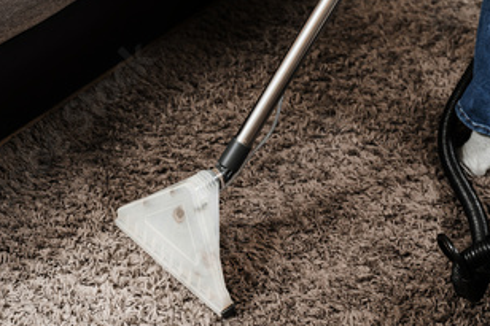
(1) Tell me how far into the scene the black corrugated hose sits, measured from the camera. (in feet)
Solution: 7.0 ft
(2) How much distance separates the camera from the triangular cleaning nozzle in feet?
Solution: 6.8 ft
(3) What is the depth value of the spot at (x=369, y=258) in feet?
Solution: 7.1 ft
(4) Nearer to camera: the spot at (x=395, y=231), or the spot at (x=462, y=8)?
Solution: the spot at (x=395, y=231)
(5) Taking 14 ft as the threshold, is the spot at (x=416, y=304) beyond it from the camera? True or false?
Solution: false
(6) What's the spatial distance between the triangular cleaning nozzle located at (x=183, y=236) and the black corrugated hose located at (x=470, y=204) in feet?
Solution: 1.7 ft
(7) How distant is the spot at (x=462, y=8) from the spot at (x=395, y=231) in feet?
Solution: 2.4 ft
